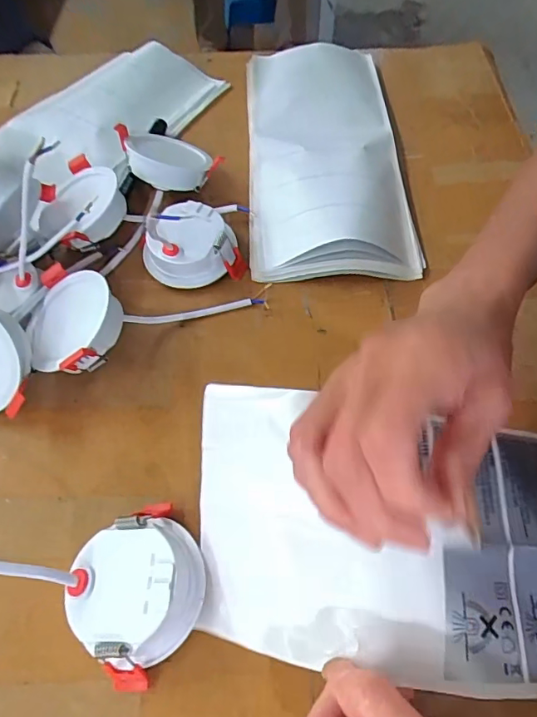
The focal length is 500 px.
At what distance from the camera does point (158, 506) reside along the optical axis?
29.2 cm

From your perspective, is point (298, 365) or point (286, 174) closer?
point (298, 365)

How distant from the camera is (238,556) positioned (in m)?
0.251

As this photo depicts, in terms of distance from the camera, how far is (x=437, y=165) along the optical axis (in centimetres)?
45.7

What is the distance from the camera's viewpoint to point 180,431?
0.322 meters

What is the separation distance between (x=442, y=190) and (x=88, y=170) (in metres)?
0.302

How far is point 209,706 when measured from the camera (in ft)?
0.799

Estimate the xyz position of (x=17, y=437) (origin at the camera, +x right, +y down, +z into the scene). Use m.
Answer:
(-0.161, 0.051, 0.319)

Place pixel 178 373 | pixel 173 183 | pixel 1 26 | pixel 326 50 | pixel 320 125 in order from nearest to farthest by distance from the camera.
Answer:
pixel 178 373
pixel 173 183
pixel 320 125
pixel 326 50
pixel 1 26

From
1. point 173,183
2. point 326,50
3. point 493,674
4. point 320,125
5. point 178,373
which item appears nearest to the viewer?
point 493,674

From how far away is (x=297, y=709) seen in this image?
24.2cm

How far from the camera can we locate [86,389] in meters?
0.334

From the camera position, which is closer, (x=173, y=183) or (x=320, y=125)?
(x=173, y=183)

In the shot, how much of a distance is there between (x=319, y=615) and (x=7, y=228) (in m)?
0.352

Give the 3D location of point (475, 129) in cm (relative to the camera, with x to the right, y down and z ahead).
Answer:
(20.1, -22.2, 48.1)

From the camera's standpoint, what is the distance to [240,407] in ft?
0.837

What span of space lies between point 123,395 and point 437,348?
0.224 meters

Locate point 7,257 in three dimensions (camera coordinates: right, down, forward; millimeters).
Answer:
(-190, -74, 362)

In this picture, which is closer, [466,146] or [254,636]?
[254,636]

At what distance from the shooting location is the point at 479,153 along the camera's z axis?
0.465 metres

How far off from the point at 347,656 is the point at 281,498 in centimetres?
7.6

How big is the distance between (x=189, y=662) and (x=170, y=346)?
0.637ft

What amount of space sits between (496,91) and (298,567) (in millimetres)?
506
